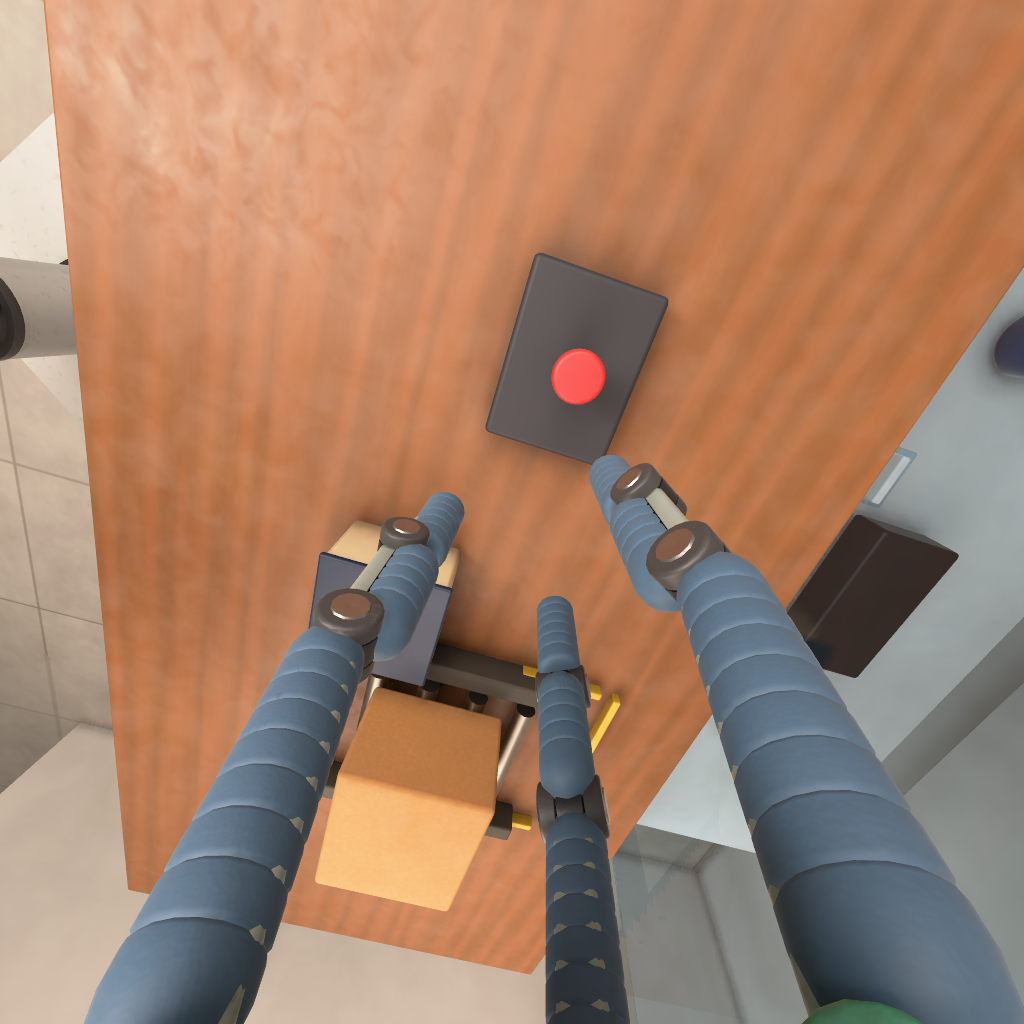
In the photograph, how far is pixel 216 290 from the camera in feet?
1.46

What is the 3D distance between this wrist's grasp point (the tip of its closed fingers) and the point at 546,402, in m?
0.29

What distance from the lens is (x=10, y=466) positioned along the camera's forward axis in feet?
4.64

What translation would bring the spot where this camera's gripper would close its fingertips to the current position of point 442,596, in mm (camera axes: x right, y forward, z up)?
(-84, 301, -77)

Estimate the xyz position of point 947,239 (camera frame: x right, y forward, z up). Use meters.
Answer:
(0.404, 0.403, 0.253)

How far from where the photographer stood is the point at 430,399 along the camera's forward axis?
1.578ft

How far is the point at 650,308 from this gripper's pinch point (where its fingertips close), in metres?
0.33

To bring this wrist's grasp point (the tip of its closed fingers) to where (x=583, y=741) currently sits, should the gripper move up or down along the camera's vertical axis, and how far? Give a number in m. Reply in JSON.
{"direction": "down", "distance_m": 0.053}

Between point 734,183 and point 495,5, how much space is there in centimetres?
24.6

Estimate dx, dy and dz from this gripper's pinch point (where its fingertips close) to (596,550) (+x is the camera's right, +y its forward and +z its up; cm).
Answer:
(9.7, 38.1, -3.4)

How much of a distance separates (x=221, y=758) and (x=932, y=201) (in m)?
1.17

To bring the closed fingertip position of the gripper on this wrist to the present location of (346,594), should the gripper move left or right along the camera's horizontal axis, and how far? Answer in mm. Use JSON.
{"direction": "left", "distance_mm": 47}

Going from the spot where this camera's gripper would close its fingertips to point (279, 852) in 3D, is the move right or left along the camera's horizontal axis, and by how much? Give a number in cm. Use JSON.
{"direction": "left", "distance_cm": 4.0}

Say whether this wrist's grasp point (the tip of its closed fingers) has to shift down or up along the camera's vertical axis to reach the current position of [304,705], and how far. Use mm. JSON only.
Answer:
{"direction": "down", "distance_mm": 19}

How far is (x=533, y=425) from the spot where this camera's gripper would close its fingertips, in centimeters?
29.5

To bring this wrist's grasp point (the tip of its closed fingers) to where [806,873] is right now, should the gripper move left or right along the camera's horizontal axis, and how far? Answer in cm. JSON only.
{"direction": "right", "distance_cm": 1.8}

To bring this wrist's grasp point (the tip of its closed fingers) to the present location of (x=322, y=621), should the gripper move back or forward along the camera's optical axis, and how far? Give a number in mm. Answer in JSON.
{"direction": "back", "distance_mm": 75}

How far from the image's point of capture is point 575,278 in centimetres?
38.8

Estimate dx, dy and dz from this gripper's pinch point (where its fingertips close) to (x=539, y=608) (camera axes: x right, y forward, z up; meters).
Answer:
(0.003, 0.020, -0.027)

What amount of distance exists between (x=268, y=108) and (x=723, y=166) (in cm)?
40.8
